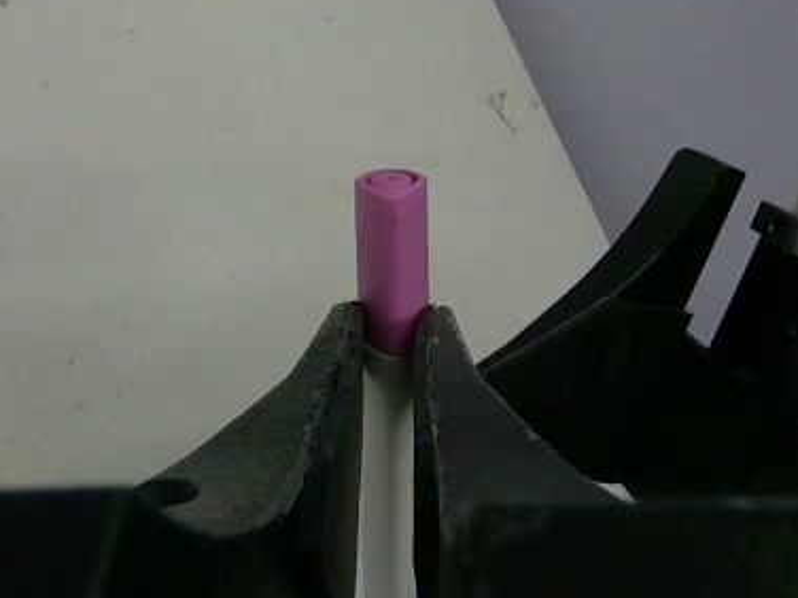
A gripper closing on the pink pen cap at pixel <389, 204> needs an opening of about 0.5in.
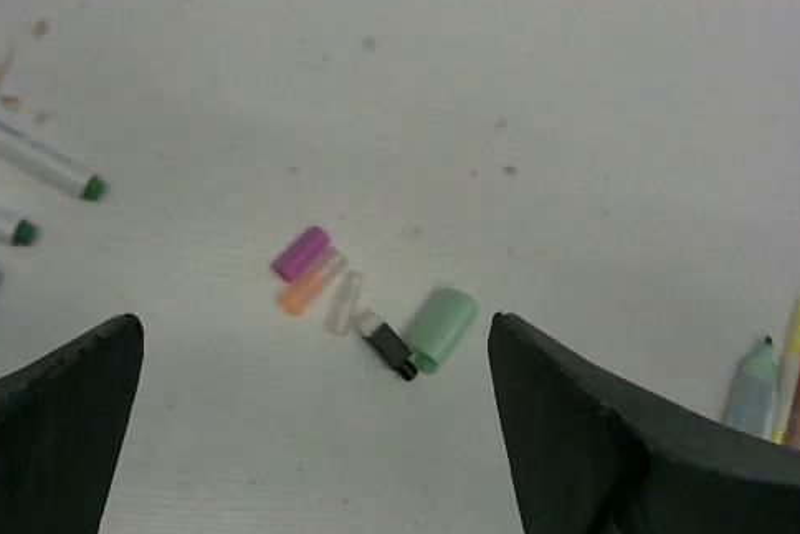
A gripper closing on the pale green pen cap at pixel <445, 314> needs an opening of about 1.0in.
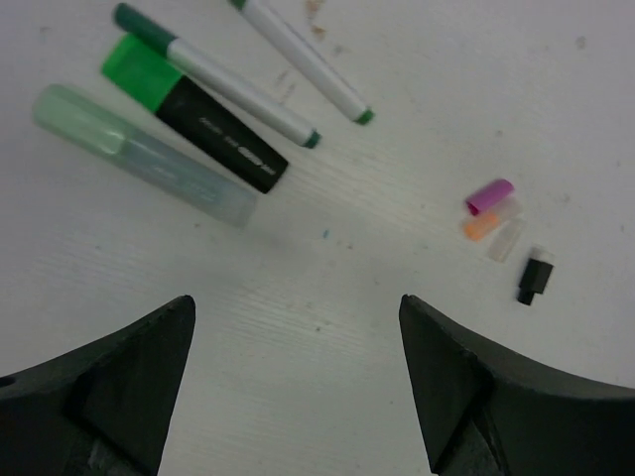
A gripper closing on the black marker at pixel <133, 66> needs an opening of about 1.0in.
